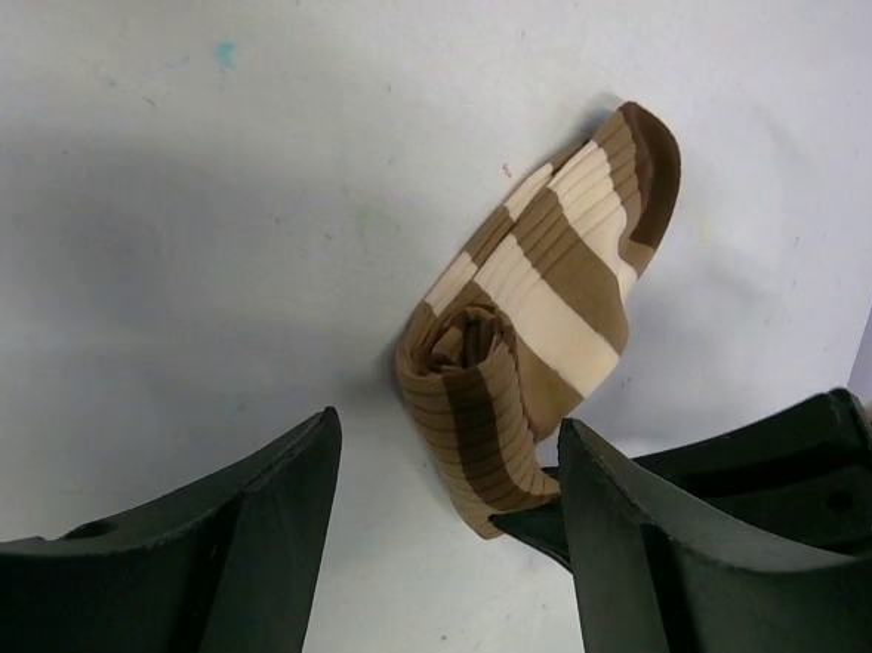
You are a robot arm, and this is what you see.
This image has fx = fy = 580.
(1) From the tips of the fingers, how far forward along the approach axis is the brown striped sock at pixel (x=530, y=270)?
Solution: 4 in
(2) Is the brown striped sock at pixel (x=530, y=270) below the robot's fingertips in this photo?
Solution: no
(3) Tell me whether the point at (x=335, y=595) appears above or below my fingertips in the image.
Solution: below
